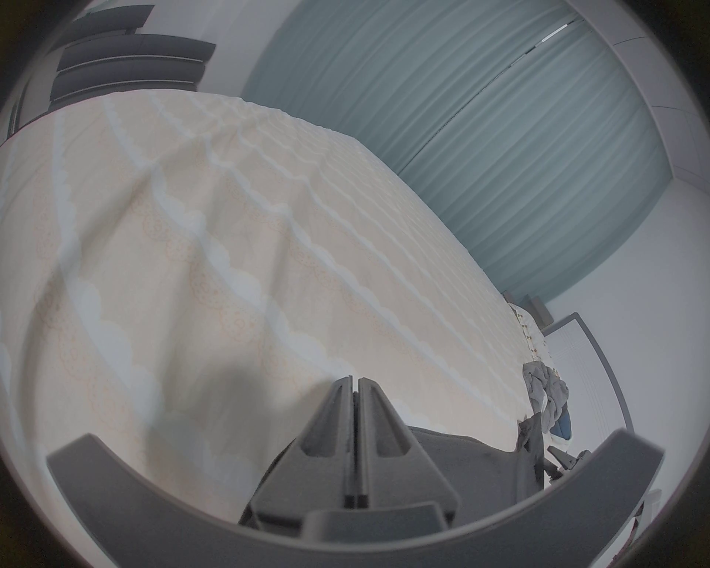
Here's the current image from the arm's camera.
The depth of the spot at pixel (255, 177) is 6.6 in.
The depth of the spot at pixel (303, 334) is 4.5 in.
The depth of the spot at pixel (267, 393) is 3.2 in.
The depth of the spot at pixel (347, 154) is 20.1 in.
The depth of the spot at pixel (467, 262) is 29.4 in.
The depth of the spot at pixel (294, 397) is 3.5 in.
